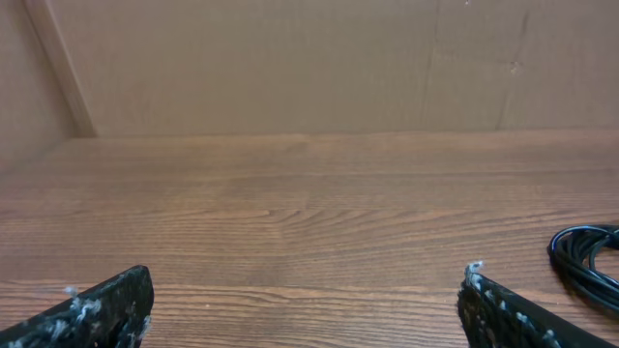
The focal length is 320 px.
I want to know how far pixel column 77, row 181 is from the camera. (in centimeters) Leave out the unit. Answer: 50.8
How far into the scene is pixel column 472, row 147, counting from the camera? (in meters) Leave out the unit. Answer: 0.534
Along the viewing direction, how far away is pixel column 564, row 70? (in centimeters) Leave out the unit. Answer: 54.1
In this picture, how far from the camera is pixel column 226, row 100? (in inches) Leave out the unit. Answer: 24.0
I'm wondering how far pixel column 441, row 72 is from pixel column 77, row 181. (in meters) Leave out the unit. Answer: 0.644
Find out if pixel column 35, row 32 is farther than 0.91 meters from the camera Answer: no
